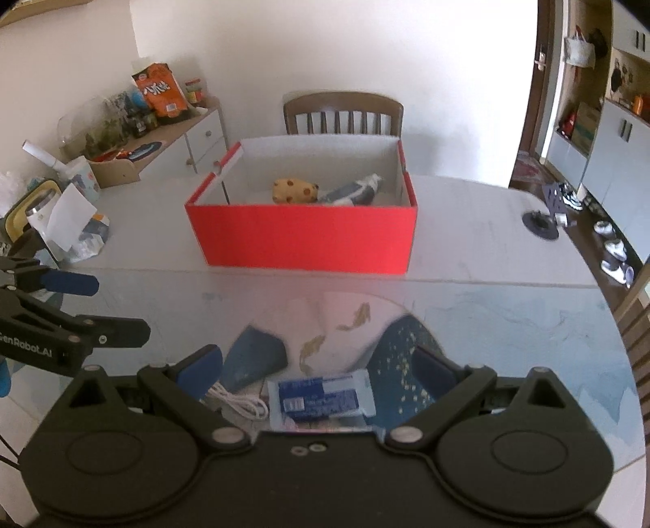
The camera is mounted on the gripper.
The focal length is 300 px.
depth order the blue-and-white packet at column 321, row 400 vs the red box at column 305, row 240 - farther:
red box
nearer item, the black disc at column 540, row 221 vs the sideboard at column 166, row 141:
black disc
the yellow spotted toy at column 295, row 191 camera distance (centimetres):
47.6
distant one of pixel column 477, row 178, pixel column 374, row 146:
pixel column 477, row 178
farther-by pixel column 448, row 121 vs pixel column 458, row 214 (centimetres):
55.3
camera-to-pixel column 109, row 357 distance (centimetres):
32.2
